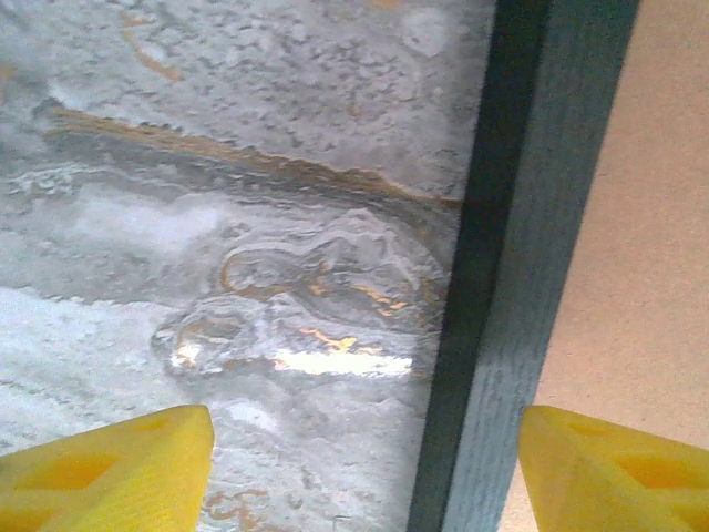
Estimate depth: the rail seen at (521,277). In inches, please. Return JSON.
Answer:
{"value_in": 4.1}
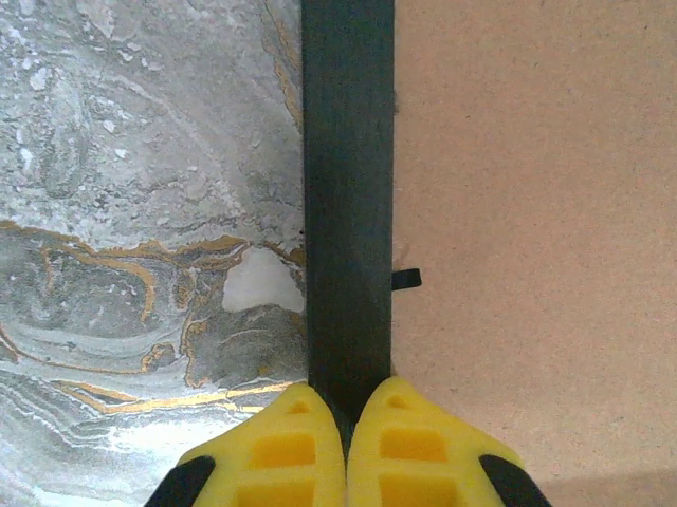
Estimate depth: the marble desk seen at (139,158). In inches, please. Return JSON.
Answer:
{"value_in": 4.0}
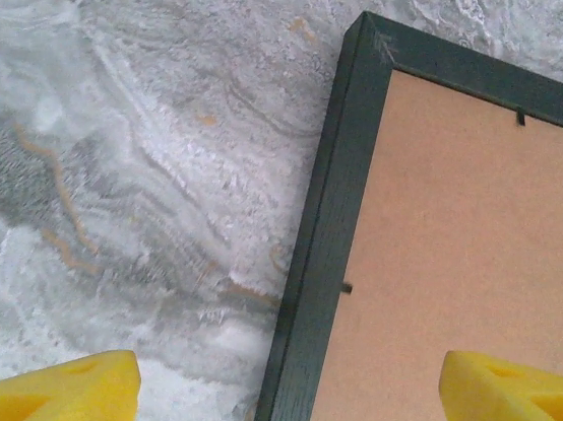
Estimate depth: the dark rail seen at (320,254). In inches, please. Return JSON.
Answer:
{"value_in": 6.7}
